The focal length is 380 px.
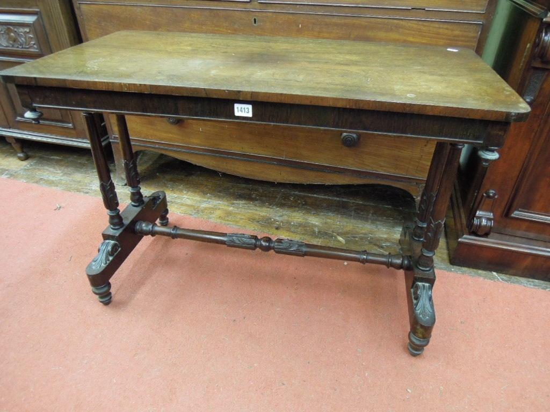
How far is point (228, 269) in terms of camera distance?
5.35 ft

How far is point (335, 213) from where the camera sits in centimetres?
204

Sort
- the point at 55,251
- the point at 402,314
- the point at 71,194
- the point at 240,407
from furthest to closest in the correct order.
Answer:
the point at 71,194 → the point at 55,251 → the point at 402,314 → the point at 240,407

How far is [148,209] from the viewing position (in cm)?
171

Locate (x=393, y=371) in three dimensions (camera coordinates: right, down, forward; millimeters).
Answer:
(386, 540, 1240)

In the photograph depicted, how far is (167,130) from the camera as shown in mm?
1963

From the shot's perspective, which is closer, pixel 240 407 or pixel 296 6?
pixel 240 407

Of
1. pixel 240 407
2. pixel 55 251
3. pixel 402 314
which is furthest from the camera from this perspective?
pixel 55 251

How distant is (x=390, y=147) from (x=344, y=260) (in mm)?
548

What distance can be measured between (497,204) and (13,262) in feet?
6.76

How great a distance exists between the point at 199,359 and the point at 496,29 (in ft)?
6.24

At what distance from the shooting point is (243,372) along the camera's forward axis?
1.23 metres

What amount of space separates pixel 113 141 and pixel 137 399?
141cm

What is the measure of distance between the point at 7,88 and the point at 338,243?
6.88 ft

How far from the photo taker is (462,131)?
940 millimetres

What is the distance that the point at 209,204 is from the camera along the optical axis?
2074mm

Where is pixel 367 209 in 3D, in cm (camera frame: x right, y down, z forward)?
(50, 2, 207)

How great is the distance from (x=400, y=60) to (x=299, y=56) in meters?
0.33

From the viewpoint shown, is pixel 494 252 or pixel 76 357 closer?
pixel 76 357

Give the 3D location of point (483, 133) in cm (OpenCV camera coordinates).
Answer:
(51, -18, 93)

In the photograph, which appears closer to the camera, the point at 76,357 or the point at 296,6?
the point at 76,357

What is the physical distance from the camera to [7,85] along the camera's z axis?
7.20 feet

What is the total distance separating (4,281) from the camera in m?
1.56
